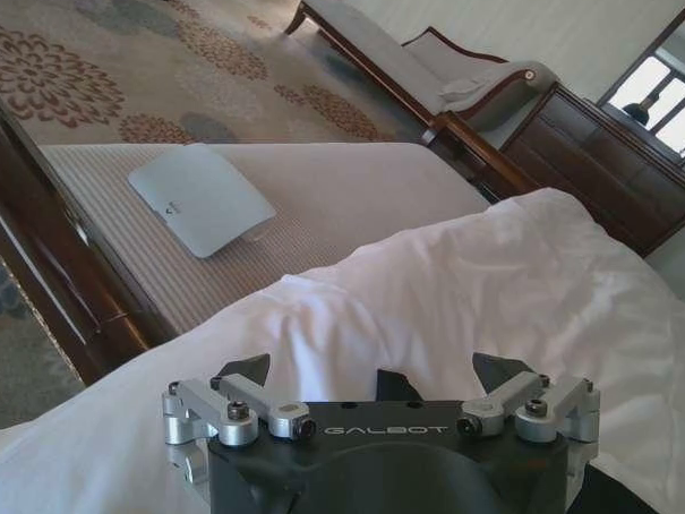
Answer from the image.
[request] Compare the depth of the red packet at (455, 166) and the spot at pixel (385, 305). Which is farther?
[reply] Not in the image.
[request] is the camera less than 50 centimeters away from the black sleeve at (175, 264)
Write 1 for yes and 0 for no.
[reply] Black sleeve not visible.
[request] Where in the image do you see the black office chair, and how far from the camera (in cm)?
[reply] No black office chair in this image.
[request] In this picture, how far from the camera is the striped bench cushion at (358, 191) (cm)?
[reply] 111 centimeters.
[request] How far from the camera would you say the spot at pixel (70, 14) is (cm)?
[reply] 191 centimeters.
